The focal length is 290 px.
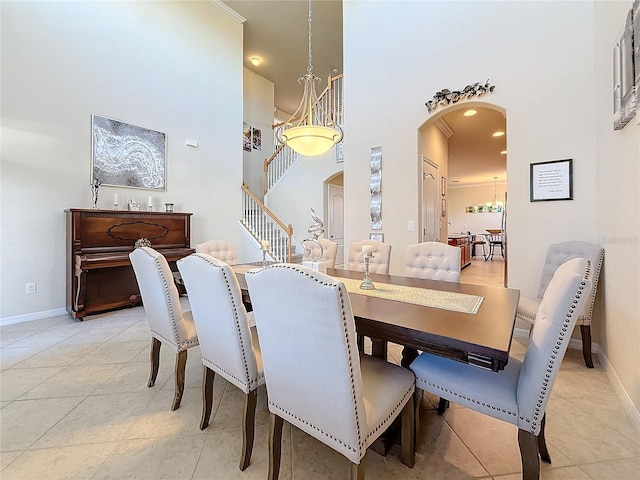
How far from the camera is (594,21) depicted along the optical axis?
251cm

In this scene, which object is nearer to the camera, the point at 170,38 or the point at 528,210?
the point at 528,210

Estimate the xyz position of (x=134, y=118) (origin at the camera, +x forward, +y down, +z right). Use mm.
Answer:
(4254, -1798, -2745)

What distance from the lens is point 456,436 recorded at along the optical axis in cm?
153

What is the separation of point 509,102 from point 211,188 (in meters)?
4.57

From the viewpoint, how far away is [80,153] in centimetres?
374

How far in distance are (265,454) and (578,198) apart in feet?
10.5

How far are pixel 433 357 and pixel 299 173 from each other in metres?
5.90

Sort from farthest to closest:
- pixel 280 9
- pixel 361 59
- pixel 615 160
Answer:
pixel 280 9, pixel 361 59, pixel 615 160

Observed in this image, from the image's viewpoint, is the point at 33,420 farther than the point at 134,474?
Yes

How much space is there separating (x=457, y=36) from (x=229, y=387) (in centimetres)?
418

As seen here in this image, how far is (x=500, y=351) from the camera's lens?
933mm

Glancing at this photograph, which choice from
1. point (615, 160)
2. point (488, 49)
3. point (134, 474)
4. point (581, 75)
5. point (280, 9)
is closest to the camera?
point (134, 474)

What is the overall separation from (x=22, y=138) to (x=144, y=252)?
10.0ft

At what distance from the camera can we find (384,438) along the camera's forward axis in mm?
1460

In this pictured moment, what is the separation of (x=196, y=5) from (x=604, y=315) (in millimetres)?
7041

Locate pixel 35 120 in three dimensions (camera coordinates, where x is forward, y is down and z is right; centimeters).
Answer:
(339, -141, -335)

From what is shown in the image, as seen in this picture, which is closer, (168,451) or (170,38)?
(168,451)

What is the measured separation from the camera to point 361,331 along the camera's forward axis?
132 centimetres

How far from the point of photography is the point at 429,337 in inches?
42.9

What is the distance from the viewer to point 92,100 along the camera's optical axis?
151 inches

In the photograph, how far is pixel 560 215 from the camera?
2.69 m

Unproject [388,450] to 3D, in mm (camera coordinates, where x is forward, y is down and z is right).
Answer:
(1413, 1035, 337)
